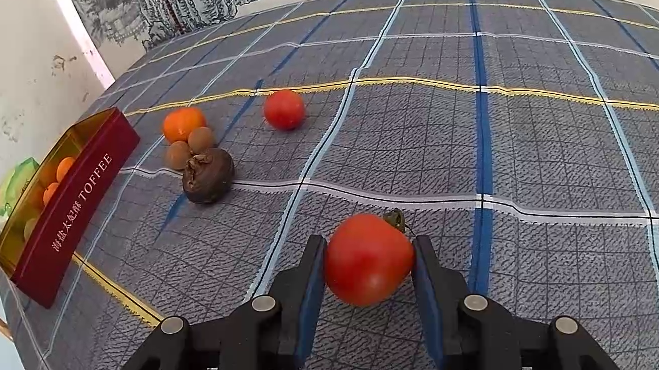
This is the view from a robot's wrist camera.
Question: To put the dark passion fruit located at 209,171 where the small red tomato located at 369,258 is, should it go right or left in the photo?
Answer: Right.

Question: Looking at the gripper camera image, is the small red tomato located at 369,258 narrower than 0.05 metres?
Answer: Yep.

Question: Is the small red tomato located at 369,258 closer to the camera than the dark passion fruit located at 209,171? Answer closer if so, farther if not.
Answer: Closer.

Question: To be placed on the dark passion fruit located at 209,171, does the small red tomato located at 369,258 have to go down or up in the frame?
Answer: Up.

